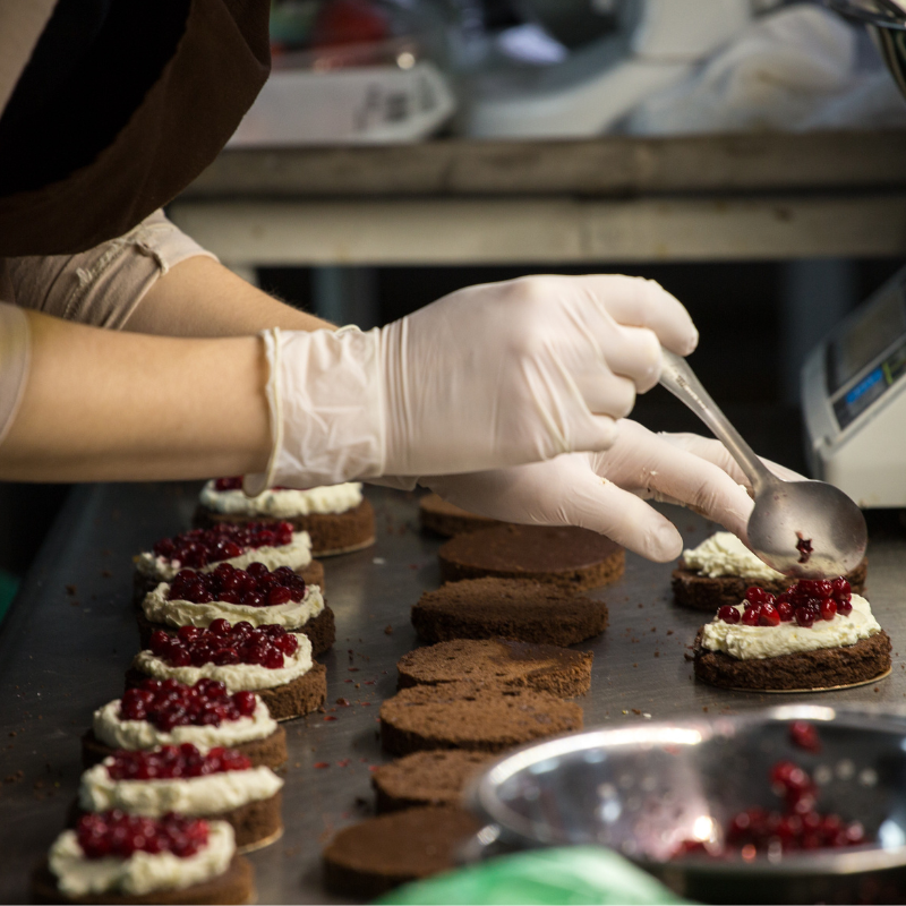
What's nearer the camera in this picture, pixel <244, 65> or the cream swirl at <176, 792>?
The cream swirl at <176, 792> sits closer.

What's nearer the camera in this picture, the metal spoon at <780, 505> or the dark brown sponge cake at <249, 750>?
The dark brown sponge cake sits closer.

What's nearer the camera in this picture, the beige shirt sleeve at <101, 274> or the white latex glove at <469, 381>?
The white latex glove sits closer.

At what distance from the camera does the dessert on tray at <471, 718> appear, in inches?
The depth is 27 inches.

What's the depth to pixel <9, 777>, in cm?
It's about 68 centimeters away.

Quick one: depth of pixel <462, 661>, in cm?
Maybe 75 centimeters.

